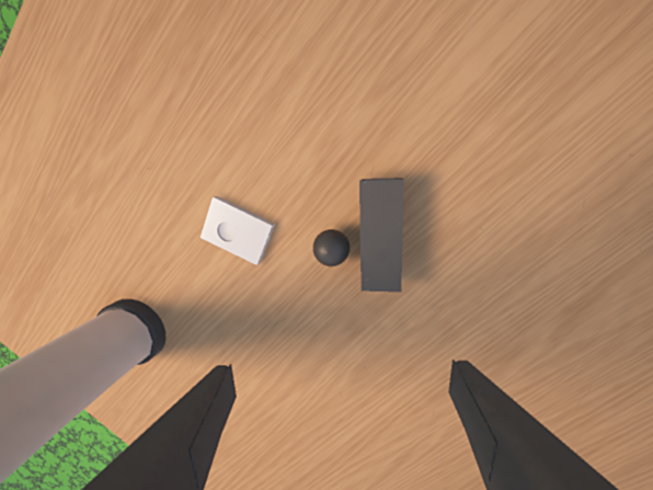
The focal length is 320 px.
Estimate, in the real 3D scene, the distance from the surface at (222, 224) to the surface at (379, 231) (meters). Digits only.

0.182

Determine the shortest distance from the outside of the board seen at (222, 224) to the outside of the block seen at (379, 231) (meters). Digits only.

0.099

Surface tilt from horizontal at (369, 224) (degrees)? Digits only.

0

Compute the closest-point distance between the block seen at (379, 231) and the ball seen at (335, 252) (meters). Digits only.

0.012

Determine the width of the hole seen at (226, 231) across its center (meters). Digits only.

0.023

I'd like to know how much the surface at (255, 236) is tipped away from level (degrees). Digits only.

0

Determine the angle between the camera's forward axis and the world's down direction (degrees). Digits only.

19

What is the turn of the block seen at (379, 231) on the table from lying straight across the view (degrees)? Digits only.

87

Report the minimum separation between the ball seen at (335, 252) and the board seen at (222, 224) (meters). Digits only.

0.052

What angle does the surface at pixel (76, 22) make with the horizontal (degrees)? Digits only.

0

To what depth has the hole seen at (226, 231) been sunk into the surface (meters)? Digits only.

0.005

